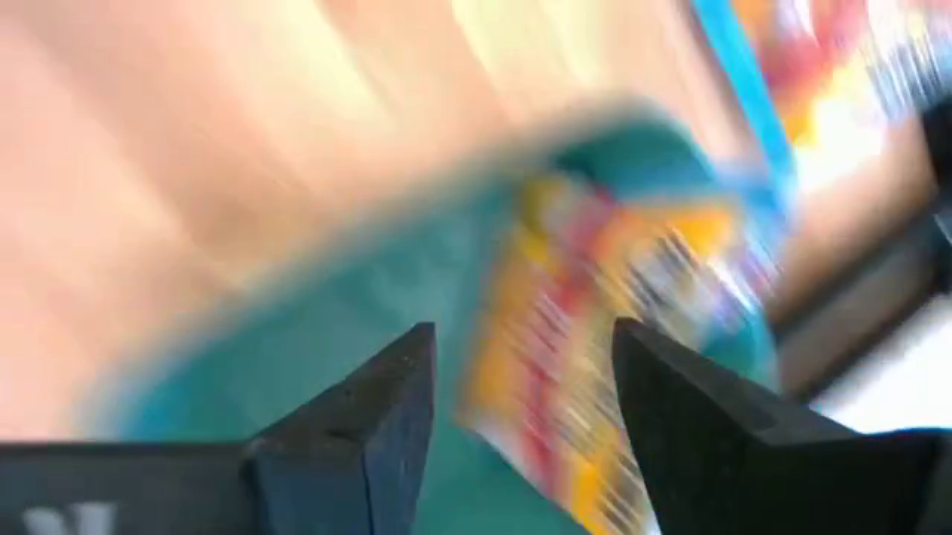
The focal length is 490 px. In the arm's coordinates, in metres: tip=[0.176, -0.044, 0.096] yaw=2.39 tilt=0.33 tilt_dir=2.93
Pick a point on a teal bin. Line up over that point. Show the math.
Teal bin: at (229, 381)
Where the gripper would land: (428, 262)
Gap right in the image ≈ -0.086 m
Gap up in the image ≈ -0.046 m
Image right, in the arm's axes = (cos(yaw), sin(yaw)) = (cos(2.39), sin(2.39)) = (-0.731, 0.683)
Image up, in the arm's axes = (-sin(yaw), cos(yaw)) = (-0.683, -0.731)
Move = gap right · image right + gap up · image up = -0.086 · (-0.731, 0.683) + (-0.046) · (-0.683, -0.731) = (0.094, -0.025) m
New position = tip + move = (0.176, -0.044) + (0.094, -0.025) = (0.270, -0.069) m
Length of the move = √(0.094² + (-0.025)²) = 0.097 m
Lined up already (within 0.02 m)? 0.097 ≥ 0.02, so no
